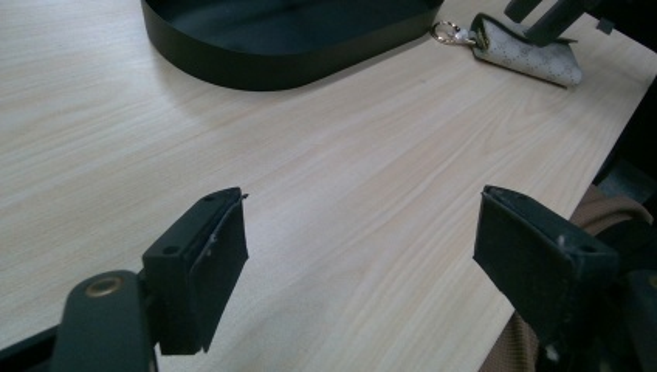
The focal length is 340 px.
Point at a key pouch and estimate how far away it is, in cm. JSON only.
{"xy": [549, 62], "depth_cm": 32.1}
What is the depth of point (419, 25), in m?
0.308
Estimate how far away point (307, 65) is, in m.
0.232
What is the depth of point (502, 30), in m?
0.325
